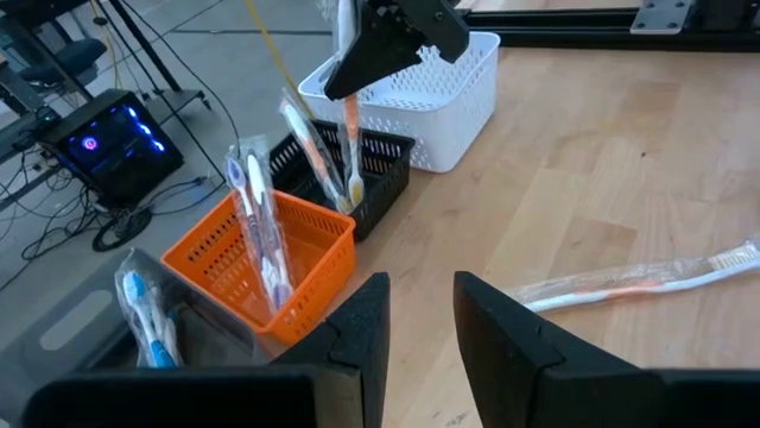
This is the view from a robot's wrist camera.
* **left or right from the fingertips to the orange bin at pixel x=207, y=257:** left
* **tool tip to the orange bin along axis:** 23.1 cm
